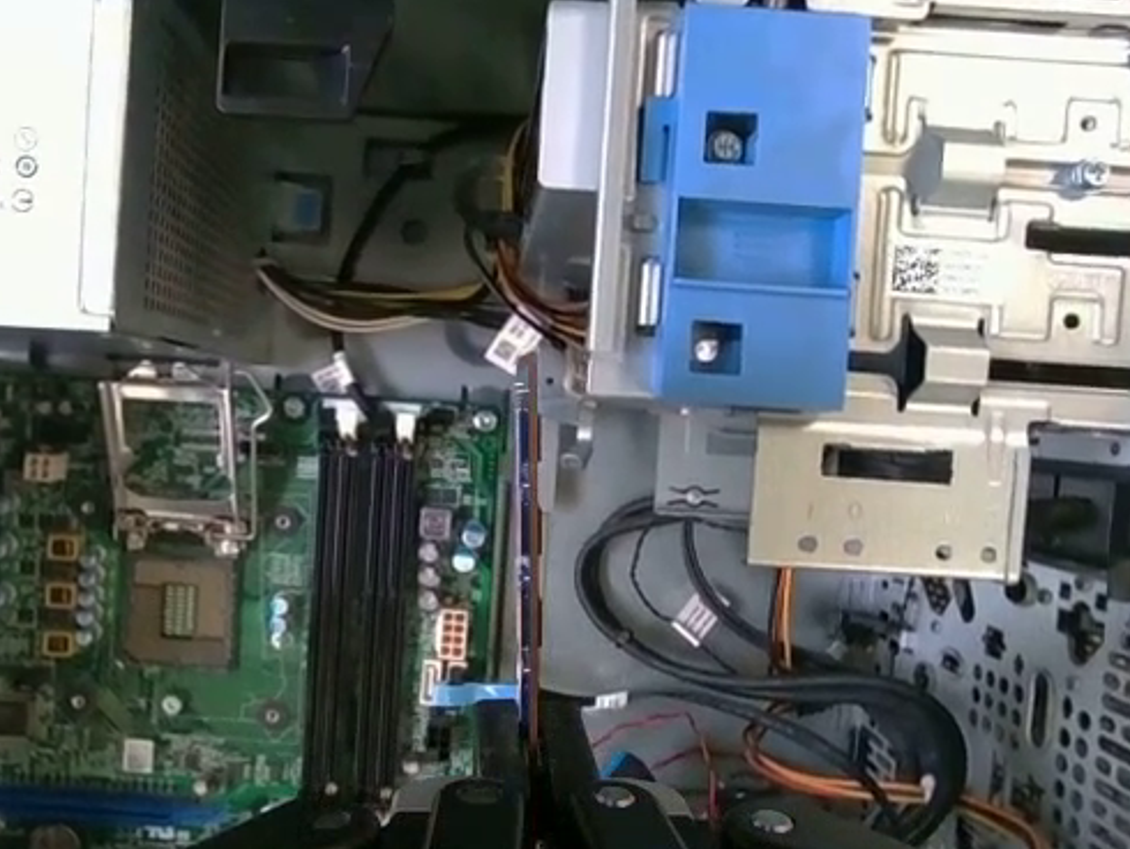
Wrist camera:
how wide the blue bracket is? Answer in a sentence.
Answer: In reality, the blue bracket is 4.1cm wide.
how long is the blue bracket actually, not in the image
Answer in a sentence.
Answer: Measured along its longest side, the blue bracket is about 8.1cm.
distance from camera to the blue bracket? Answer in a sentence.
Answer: The distance between the lens and the blue bracket is 19.0cm.
